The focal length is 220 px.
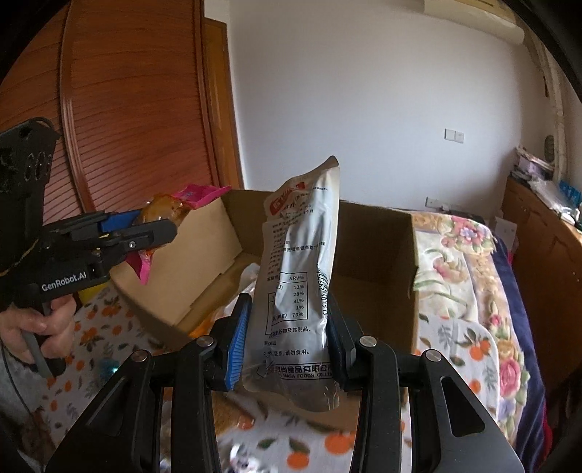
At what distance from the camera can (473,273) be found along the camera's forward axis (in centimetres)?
62.1

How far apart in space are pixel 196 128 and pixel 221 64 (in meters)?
1.17

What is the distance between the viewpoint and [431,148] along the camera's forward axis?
1.36 metres

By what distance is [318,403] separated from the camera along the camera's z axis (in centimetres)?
7.6

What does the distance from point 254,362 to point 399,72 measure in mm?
1893

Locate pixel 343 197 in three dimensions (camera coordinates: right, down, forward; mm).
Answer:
(526, -390, 1925)

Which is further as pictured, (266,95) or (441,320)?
(266,95)

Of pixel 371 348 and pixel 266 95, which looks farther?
pixel 266 95

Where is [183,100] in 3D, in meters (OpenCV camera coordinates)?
(-0.468, -0.646, 0.804)

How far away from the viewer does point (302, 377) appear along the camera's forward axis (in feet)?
0.25

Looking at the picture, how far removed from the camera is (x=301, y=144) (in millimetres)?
1817

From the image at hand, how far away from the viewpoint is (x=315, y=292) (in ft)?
0.31

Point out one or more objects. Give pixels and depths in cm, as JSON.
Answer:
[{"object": "white pouch", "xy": [302, 277], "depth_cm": 10.0}, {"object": "flowered blanket", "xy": [469, 277], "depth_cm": 61.4}]

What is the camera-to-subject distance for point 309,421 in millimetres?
168

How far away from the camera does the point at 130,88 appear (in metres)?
0.55

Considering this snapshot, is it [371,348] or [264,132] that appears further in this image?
[264,132]

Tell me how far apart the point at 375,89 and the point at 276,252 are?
180.4 centimetres

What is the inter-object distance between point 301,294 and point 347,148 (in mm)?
1839
